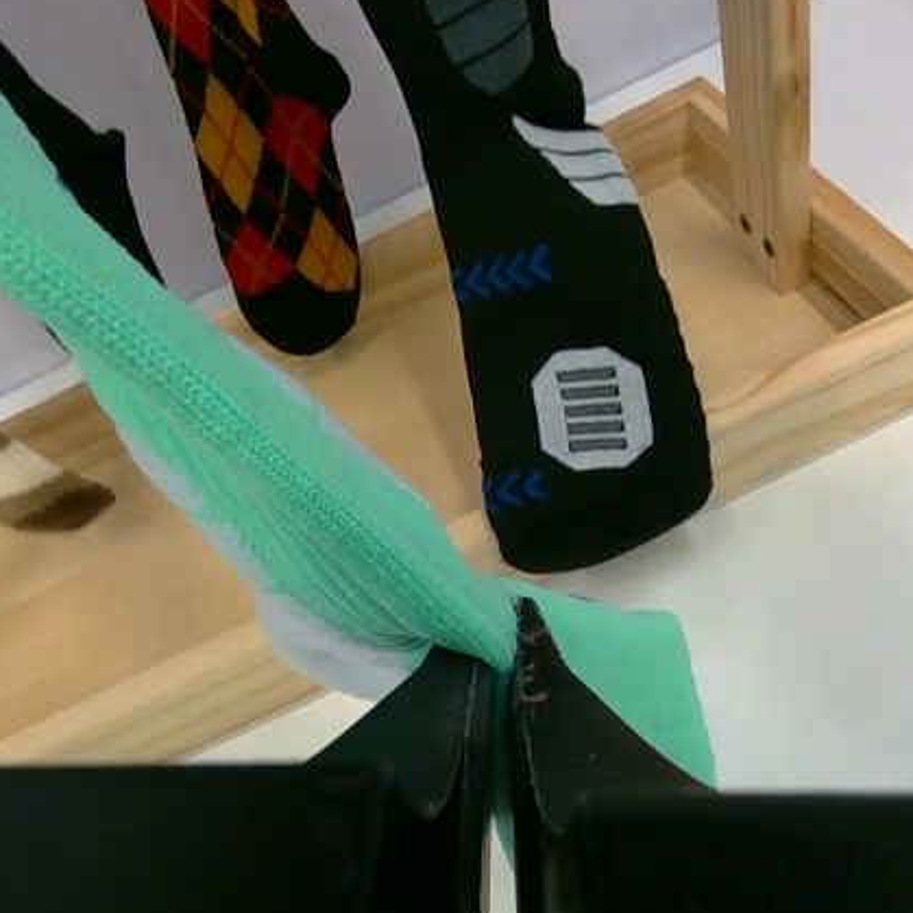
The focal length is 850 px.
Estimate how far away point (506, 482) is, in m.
0.334
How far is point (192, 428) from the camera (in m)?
0.094
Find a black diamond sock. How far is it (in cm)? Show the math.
Position in the image: (585, 399)
Endpoints: (453, 281), (645, 232)
Span in pixels = √((645 - 453)² + (281 - 232)²) = 198 px
True span ≈ 8.2 cm
Depth = focal length · true span / span in pixels = 850 · 8.2 / 198 = 35.2 cm
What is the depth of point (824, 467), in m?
0.374
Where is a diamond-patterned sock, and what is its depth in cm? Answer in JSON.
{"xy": [260, 90], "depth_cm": 38.7}
